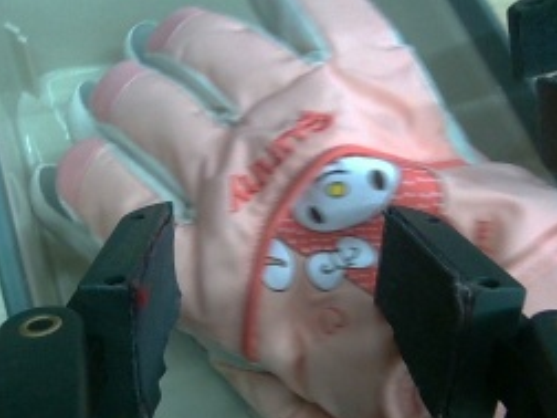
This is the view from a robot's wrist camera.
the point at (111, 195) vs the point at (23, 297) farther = point at (111, 195)
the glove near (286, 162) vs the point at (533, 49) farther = point at (533, 49)
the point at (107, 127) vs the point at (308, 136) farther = point at (107, 127)
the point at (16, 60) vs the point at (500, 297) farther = point at (16, 60)
